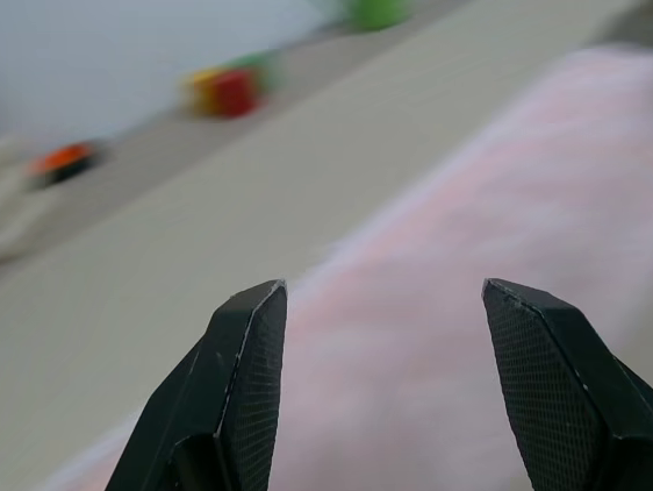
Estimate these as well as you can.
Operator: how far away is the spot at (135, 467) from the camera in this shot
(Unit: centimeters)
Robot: The spot at (135, 467) is at a depth of 5.8 cm.
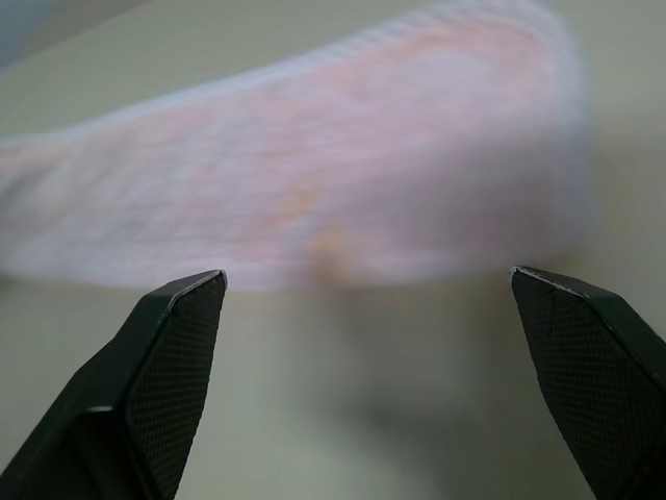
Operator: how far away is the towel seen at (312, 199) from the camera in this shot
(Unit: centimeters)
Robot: The towel seen at (312, 199) is at a depth of 17.0 cm.
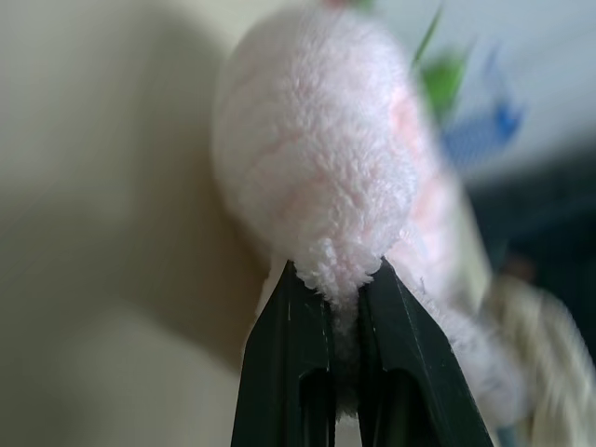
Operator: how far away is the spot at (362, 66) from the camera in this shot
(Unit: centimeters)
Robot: The spot at (362, 66) is at a depth of 9.0 cm.
